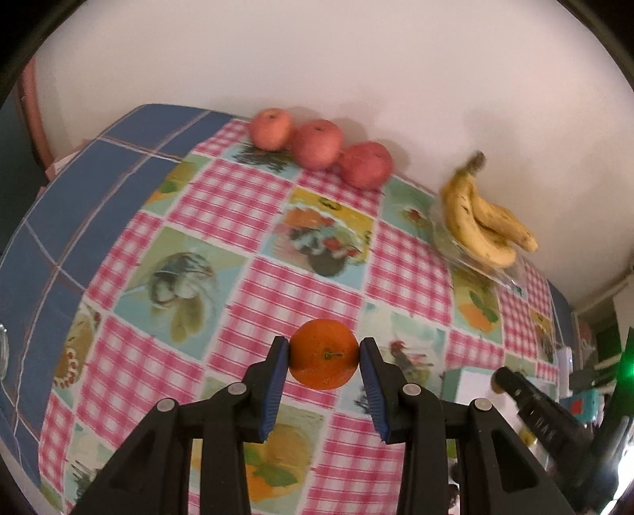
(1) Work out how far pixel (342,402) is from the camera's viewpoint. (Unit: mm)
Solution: 211 millimeters
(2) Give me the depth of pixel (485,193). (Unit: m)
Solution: 0.358 meters
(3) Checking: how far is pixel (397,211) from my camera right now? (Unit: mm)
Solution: 349 millimeters
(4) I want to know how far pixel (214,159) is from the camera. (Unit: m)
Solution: 0.296 meters
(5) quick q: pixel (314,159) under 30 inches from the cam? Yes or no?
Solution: yes
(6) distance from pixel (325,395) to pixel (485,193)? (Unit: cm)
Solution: 43.0 centimeters
